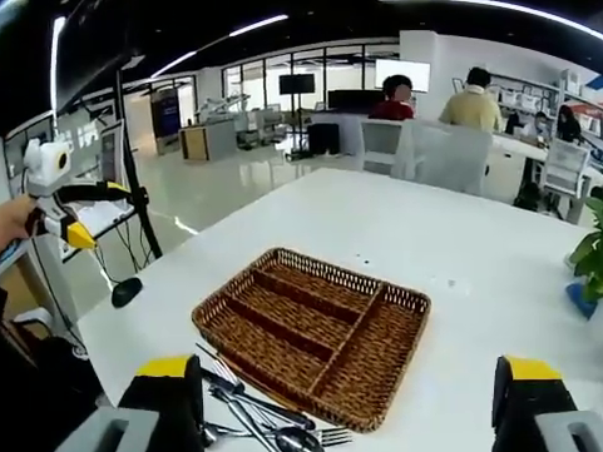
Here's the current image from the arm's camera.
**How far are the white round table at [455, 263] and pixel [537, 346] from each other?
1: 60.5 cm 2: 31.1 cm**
2: 31.1 cm

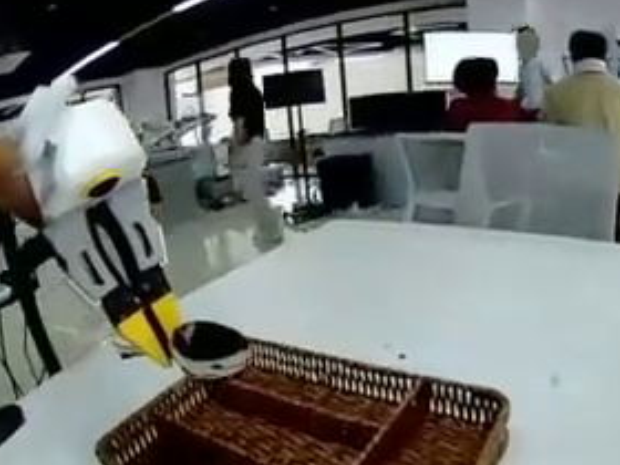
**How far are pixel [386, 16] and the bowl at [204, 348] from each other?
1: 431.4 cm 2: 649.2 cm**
2: 649.2 cm

